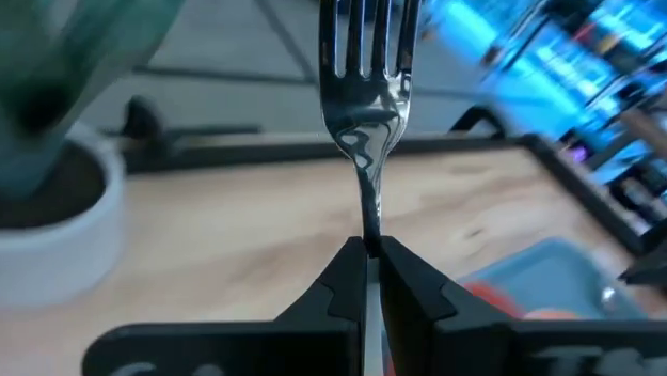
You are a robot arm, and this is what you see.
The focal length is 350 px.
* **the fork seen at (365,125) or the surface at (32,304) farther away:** The surface at (32,304).
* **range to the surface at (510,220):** 0.532 m.
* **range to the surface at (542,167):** 0.727 m.
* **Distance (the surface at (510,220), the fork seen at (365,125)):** 0.512 m.
